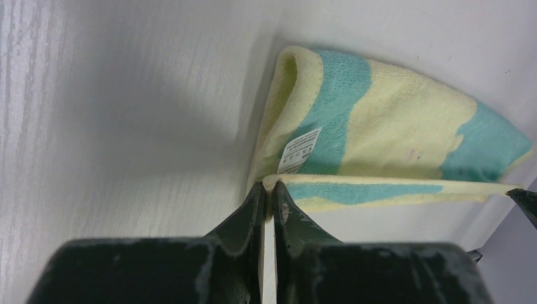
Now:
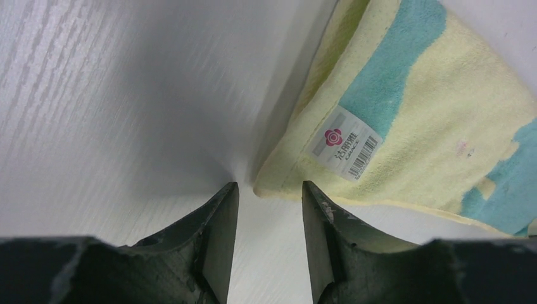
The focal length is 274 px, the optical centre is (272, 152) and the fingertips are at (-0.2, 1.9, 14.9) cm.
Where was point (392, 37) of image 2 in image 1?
[322, 102]
